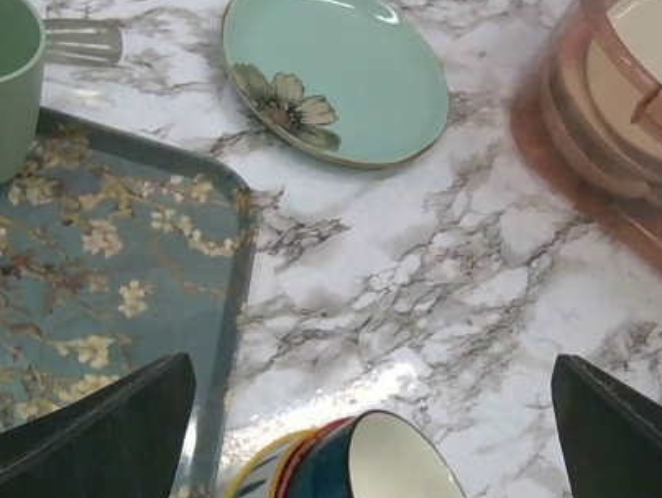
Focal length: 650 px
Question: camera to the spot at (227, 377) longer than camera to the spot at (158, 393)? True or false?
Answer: True.

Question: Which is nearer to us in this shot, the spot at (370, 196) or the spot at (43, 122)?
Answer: The spot at (43, 122).

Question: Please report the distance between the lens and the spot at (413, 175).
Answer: 54.5 cm.

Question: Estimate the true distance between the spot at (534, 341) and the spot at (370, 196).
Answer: 17.8 cm.

